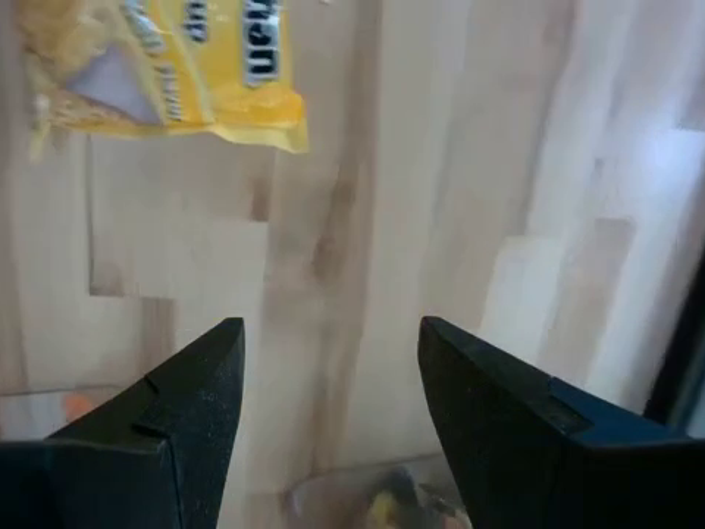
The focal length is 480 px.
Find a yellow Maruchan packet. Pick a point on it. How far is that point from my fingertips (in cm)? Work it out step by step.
Where the fingertips would meet: pixel (343, 346), depth ≈ 10.9 cm
Yellow Maruchan packet: pixel (149, 66), depth ≈ 18.2 cm
Forward = object depth - fingertip depth = 18.2 - 10.9 = 7.3 cm
Right of the fingertips ≈ -6.7 cm
Down from the fingertips ≈ -9.4 cm
Distance = sqrt(forward^2 + right^2 + down^2) = sqrt(7.3^2 + (-6.7)^2 + (-9.4)^2) = 13.7 cm
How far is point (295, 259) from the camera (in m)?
0.251
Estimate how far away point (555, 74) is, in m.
0.244
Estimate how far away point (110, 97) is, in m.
0.185
